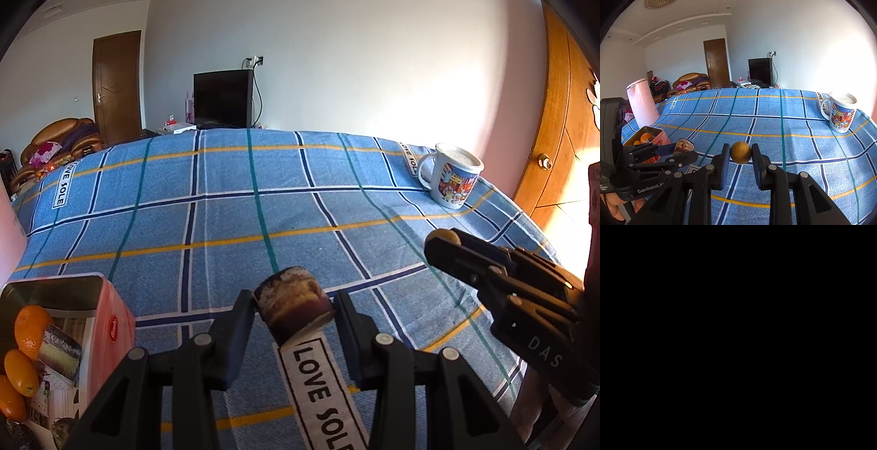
The range from the camera to the round golden-brown fruit @ 740,152 is 11.0 cm.
By my estimate, the point at 751,90 is 37.0 cm from the camera.
The camera sees the point at 701,41 at a depth of 316.0 cm.
Going straight from the point at 675,110 to the round golden-brown fruit @ 740,152 covers 42.6 cm.
